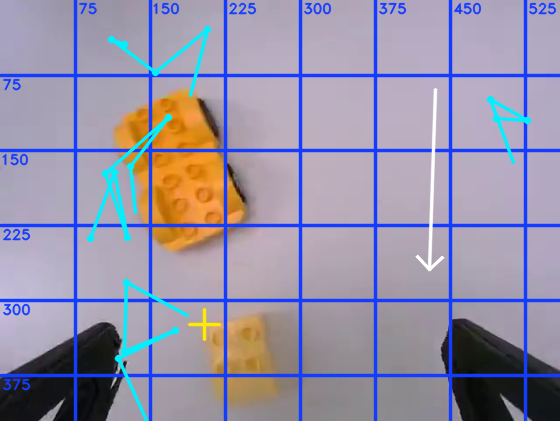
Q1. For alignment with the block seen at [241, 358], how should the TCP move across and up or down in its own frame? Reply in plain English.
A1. Lining up the fingers on the block seen at [241, 358] means moving them 0.9 in left and 3.2 in down.

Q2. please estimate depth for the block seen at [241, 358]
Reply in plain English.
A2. The camera sees the block seen at [241, 358] at a depth of 7.4 in.

